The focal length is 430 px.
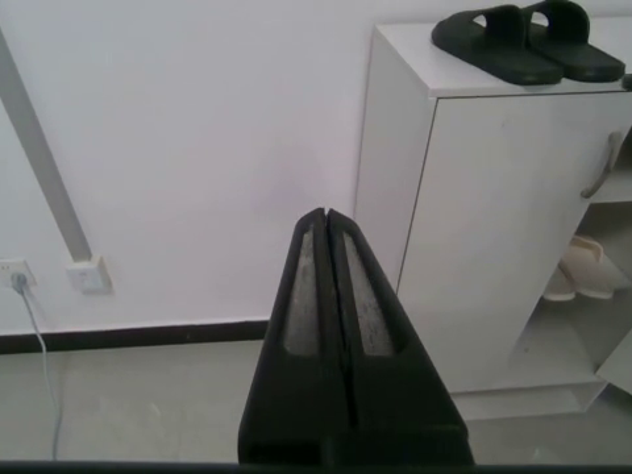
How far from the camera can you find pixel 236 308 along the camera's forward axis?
0.94 m

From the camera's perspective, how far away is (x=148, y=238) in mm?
795

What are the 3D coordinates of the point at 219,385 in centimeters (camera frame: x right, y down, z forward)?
(-21.4, 32.8, 91.9)

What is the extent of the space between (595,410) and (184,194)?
0.99m

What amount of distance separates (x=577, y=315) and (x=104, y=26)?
1.00 meters

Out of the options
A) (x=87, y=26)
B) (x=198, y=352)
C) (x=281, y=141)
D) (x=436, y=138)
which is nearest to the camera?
(x=436, y=138)

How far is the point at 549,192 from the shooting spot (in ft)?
1.70

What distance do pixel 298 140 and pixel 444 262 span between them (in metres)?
0.32

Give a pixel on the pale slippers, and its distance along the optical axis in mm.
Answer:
(589, 269), 782 mm

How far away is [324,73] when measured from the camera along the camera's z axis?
65.5 cm

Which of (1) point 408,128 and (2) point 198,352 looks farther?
(2) point 198,352

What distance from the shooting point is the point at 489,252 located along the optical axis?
568 mm

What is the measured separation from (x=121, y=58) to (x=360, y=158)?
16.03 inches

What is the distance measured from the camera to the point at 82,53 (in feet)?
1.93

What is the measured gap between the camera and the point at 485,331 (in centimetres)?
68.8

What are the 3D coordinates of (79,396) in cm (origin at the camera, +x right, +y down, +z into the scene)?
(-51.4, 34.8, 87.8)

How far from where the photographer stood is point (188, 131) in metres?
0.68

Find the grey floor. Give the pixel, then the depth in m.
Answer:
(134, 408), 0.872 m

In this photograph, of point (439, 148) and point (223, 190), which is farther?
point (223, 190)

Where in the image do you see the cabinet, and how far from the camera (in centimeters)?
(490, 237), 55.0 centimeters
